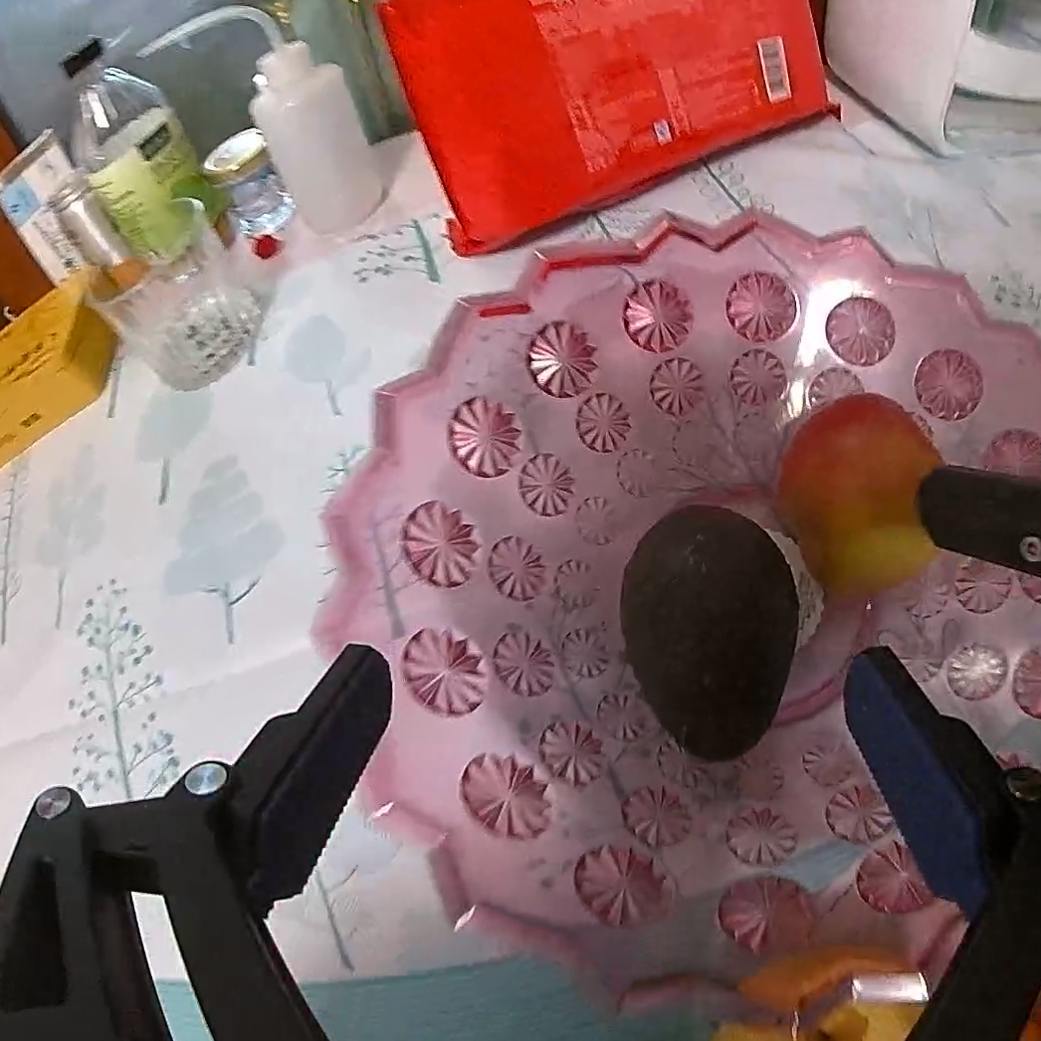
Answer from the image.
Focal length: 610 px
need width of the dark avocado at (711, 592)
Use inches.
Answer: About 2.1 in.
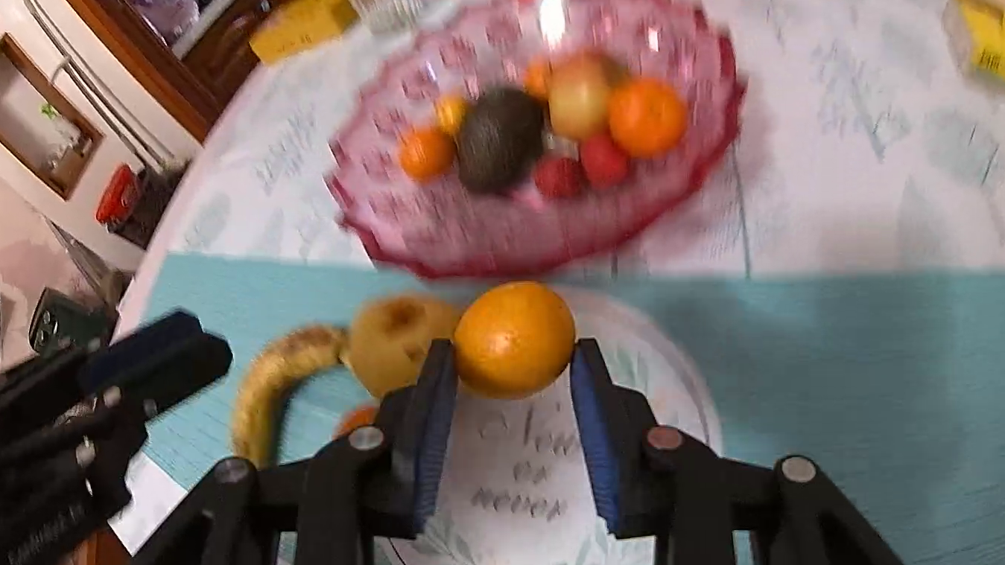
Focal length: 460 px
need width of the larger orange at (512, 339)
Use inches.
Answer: About 1.2 in.
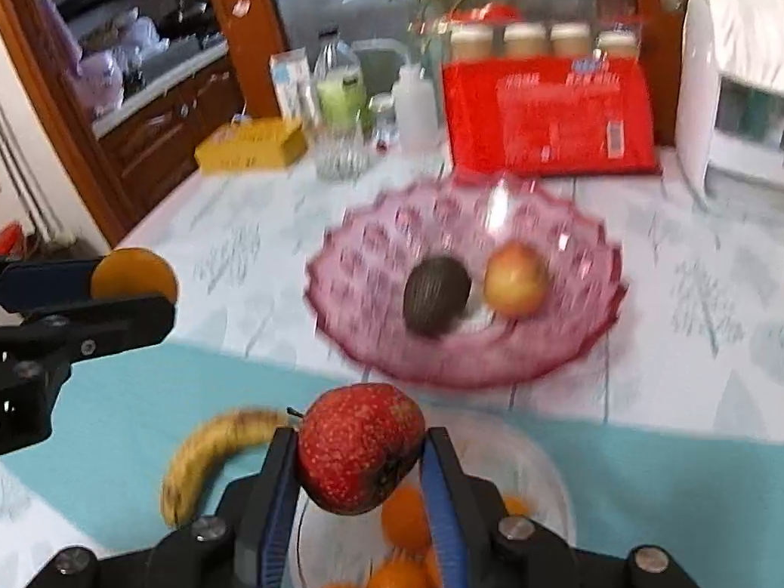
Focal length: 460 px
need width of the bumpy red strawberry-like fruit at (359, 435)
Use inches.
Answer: About 1.1 in.
